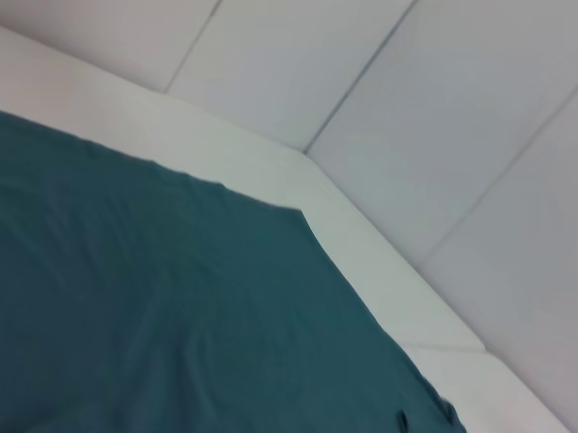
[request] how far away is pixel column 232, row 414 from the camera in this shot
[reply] 43.6 centimetres.
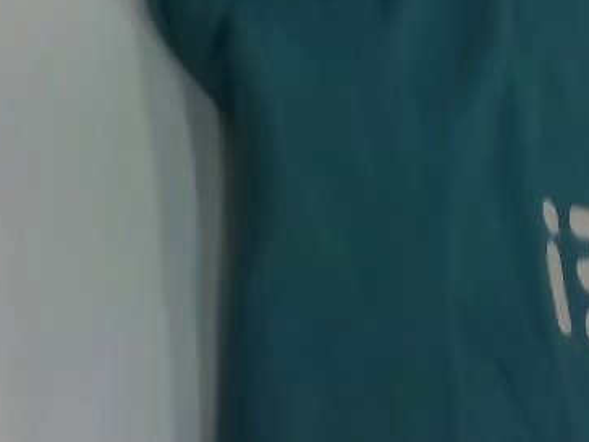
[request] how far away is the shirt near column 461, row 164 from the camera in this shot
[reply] 34.0 centimetres.
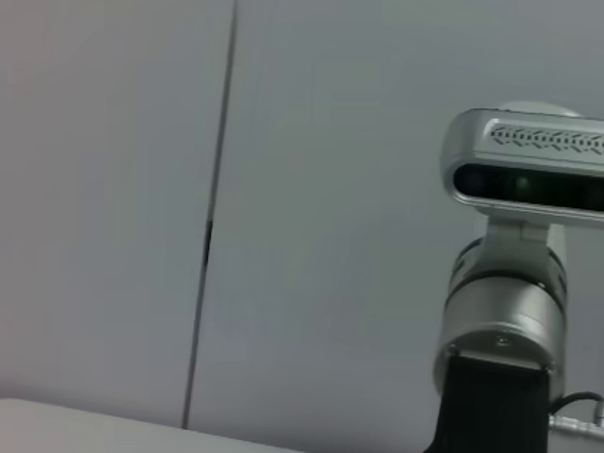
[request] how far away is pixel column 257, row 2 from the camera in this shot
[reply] 79.1 centimetres.
